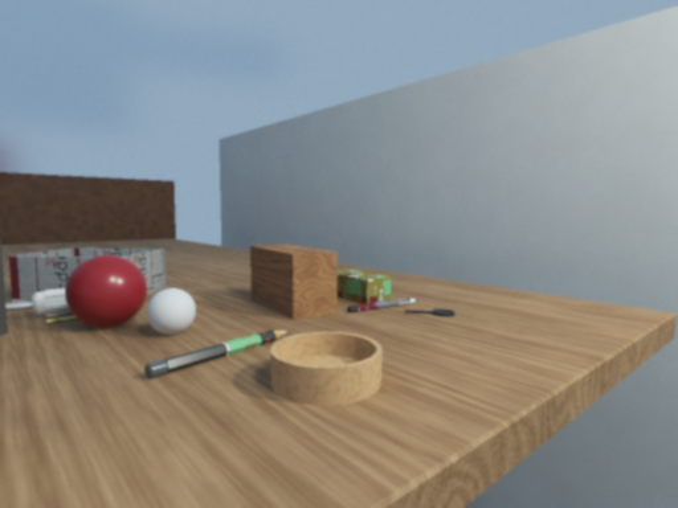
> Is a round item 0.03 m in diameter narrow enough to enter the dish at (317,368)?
yes
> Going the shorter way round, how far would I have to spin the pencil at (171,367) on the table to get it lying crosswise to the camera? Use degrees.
50 degrees
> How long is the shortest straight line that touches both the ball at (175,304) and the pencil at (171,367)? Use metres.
0.06 m
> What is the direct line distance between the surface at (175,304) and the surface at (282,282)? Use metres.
0.11 m
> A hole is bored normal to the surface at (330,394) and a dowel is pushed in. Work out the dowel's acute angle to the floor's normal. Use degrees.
89 degrees
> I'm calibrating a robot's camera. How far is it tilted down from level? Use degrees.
6 degrees
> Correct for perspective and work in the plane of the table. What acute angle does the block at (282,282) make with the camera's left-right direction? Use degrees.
58 degrees
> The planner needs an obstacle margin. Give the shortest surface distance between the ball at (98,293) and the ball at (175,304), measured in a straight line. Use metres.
0.02 m
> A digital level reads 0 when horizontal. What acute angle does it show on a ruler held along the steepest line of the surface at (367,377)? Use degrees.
89 degrees
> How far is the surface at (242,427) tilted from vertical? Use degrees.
90 degrees
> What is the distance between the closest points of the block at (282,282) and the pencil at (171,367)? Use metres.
0.06 m
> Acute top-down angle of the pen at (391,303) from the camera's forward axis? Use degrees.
58 degrees
